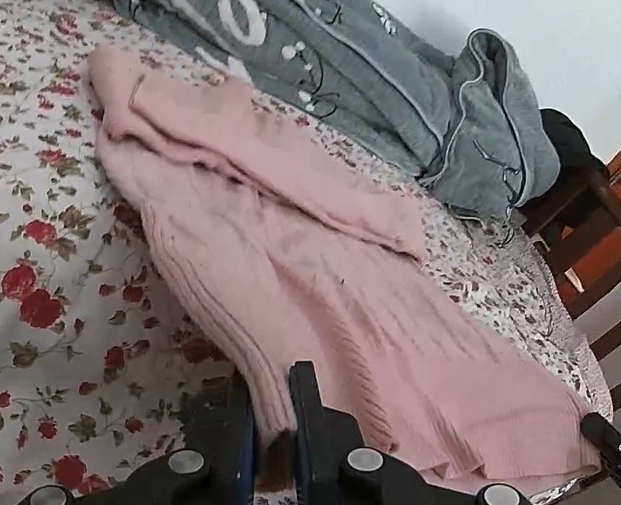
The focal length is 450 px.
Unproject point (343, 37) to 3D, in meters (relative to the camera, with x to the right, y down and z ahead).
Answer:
(0.059, -0.347, 0.664)

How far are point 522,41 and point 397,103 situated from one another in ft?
2.114

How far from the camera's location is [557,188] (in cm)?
99.0

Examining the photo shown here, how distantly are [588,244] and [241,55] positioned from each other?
841mm

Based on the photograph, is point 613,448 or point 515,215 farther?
point 515,215

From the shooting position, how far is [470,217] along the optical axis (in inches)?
34.99

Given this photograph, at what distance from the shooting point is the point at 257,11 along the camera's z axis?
0.589 meters

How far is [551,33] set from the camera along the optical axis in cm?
104.0

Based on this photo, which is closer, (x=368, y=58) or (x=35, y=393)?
(x=35, y=393)

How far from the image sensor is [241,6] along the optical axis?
1.867 feet

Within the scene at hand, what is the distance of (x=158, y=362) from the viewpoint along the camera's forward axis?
238 millimetres

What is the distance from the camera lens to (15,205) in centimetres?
22.4

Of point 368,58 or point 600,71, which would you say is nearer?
point 368,58

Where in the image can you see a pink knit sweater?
[322, 280]

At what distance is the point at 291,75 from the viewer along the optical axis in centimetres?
65.8

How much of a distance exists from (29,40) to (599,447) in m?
0.619

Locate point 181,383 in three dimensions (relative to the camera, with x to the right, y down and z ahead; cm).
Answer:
(-7.4, 7.6, 24.3)

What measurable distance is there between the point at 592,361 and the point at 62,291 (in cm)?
89.9
